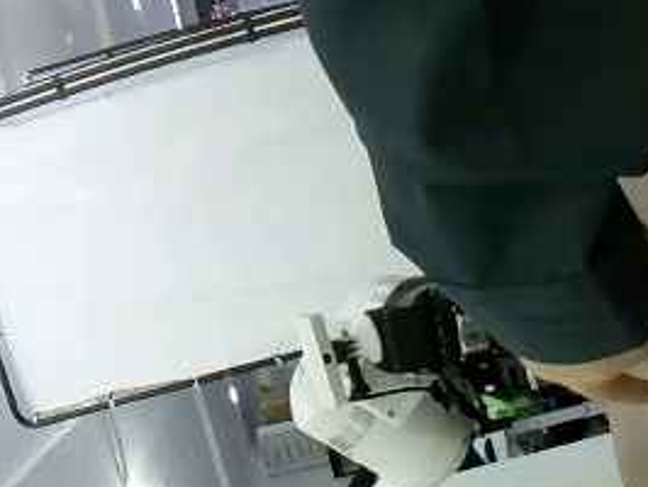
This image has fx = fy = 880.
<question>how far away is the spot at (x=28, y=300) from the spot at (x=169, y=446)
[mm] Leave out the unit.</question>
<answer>2960</answer>
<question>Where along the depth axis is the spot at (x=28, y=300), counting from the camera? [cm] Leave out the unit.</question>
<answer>245.5</answer>
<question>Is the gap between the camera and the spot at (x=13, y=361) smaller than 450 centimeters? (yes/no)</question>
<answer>yes</answer>
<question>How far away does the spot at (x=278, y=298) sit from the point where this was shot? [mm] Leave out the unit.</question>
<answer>2393</answer>
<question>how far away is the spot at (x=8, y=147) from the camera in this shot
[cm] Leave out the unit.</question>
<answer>243.6</answer>
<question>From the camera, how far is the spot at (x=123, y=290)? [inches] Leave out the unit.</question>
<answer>95.8</answer>
